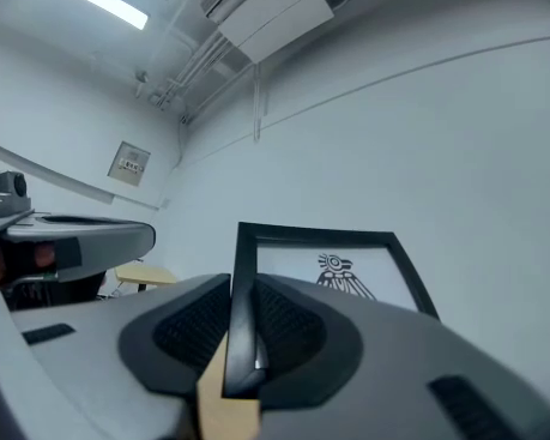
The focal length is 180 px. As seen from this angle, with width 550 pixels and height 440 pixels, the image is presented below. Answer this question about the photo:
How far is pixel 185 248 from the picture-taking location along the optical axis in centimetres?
134.4

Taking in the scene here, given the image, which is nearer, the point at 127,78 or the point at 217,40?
the point at 217,40

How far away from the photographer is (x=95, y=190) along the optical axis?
133.0 centimetres

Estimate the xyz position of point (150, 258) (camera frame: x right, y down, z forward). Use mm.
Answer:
(-1377, 483, 1766)

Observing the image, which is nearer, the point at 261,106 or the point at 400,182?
the point at 400,182

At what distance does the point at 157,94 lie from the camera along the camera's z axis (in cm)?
148.7

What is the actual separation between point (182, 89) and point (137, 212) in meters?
1.480

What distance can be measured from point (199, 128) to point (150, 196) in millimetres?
1001

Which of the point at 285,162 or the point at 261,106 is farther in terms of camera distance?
the point at 261,106

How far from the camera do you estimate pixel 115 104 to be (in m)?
1.396

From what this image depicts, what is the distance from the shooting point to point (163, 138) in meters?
1.919

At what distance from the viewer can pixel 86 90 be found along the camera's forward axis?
1.078 metres

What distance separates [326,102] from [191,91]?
1.590 m

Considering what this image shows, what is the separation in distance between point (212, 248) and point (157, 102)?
75.50 inches

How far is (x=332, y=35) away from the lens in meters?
0.923

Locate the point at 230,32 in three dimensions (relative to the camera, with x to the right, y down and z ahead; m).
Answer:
(-0.257, -1.264, 0.815)

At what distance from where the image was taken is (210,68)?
124.6 cm

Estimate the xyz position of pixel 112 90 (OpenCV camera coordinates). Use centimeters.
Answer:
(-199.7, -155.3, 132.7)

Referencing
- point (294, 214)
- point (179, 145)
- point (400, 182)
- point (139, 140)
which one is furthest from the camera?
point (179, 145)

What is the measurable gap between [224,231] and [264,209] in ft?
1.065

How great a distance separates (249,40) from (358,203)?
128.2 centimetres

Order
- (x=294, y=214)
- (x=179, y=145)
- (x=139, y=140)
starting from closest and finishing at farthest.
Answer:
(x=294, y=214) < (x=139, y=140) < (x=179, y=145)

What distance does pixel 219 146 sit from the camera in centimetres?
140.3
